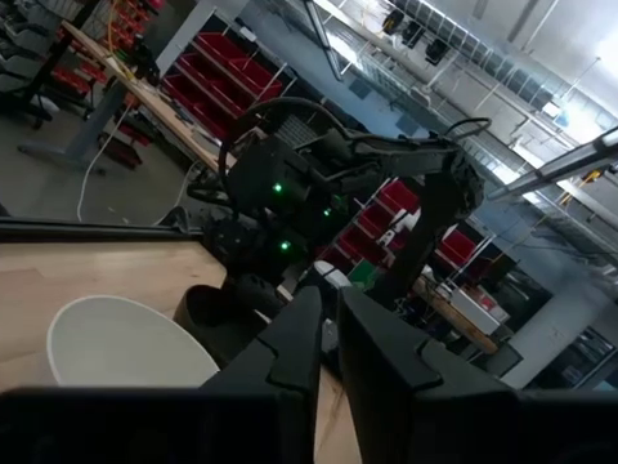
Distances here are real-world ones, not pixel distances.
The spot at (411, 94) and the spot at (184, 53) are 268.7 cm apart.
Relative to the camera, the spot at (314, 226) sits at a depth of 47.0 cm.
Along the camera's viewing axis, the spot at (1, 340) is 31.2 cm out.
